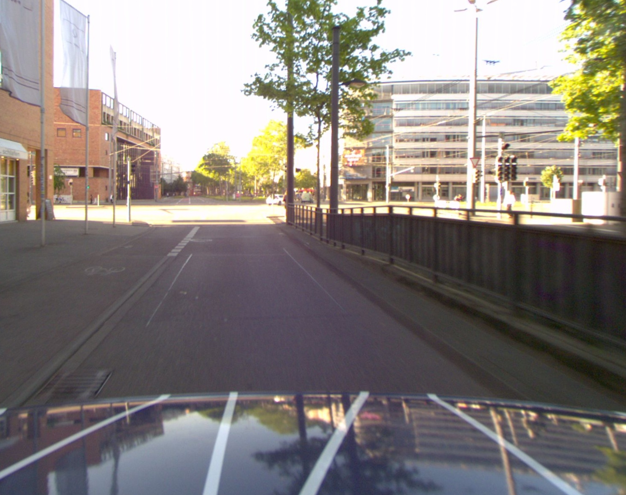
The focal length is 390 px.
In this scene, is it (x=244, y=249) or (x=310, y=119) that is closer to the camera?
(x=244, y=249)

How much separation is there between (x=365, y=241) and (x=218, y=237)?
26.1 ft

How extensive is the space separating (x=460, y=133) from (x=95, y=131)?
70.9 metres

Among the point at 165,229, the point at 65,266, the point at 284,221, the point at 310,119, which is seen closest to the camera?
the point at 65,266

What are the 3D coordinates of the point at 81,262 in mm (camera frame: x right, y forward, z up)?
(-5662, 8638, -414)

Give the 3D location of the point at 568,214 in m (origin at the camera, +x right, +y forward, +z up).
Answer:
(11.82, 21.35, 1.75)

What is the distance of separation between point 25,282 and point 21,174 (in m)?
13.0

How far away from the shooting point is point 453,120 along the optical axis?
8265 cm

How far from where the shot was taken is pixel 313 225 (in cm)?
1269

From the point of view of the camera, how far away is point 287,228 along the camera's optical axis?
1704cm

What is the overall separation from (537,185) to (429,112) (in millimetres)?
27185

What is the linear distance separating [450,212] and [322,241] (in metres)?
19.2

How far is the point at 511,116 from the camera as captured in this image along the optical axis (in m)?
84.7

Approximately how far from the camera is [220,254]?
1061 cm

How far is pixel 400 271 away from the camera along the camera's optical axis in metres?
6.30

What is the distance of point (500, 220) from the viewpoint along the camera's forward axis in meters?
23.6

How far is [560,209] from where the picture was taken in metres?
21.8

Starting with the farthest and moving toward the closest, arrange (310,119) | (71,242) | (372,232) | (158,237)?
(310,119) > (158,237) > (71,242) > (372,232)

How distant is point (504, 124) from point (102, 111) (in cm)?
7834

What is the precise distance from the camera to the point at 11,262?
7.93 metres

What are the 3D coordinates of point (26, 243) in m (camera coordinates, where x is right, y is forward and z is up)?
(-8.93, 10.61, 0.04)

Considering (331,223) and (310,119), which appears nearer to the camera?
(331,223)

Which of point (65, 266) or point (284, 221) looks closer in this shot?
point (65, 266)
